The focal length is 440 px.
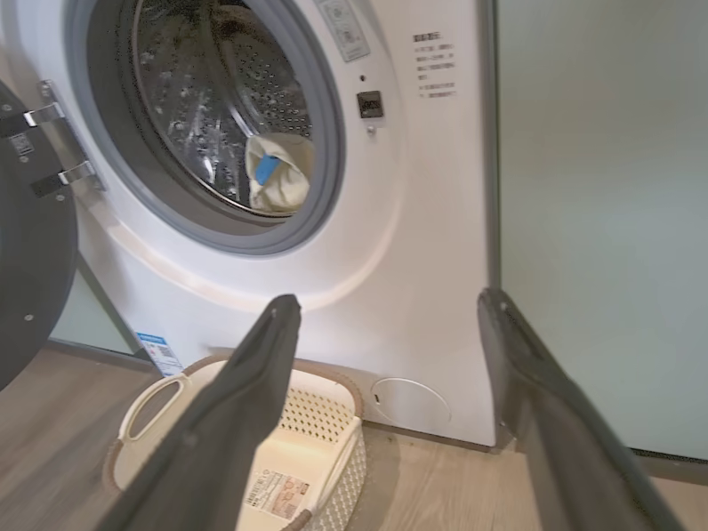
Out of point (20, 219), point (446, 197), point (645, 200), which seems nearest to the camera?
point (645, 200)

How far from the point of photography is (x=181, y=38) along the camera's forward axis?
0.681 m

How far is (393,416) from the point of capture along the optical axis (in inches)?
24.25

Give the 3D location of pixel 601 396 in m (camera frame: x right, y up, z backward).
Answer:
(0.264, -0.141, -0.449)

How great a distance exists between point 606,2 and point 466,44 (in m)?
0.091

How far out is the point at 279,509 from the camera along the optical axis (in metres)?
0.598

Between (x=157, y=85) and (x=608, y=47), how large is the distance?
2.110 ft

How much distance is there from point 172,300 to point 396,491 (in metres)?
0.411

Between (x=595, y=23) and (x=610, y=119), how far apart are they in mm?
66

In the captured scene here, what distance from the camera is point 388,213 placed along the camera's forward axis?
427 millimetres

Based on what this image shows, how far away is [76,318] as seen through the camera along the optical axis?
32.49 inches

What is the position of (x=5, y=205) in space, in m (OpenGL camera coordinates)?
(-0.378, 0.065, -0.488)

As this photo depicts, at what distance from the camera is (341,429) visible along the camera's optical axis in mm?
632

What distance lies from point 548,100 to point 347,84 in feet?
0.540

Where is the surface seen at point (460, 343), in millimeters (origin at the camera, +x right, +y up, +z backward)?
(117, -87, -480)

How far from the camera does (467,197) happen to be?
368 millimetres

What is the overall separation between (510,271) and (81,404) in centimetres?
87.8

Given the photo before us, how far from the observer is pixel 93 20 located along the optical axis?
43.4cm

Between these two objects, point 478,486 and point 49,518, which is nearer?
point 478,486

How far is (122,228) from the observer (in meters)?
0.608

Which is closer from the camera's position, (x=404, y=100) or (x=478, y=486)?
(x=404, y=100)

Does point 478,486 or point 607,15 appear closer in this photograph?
point 607,15

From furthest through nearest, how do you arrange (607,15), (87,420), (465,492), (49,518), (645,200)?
(87,420), (49,518), (465,492), (645,200), (607,15)
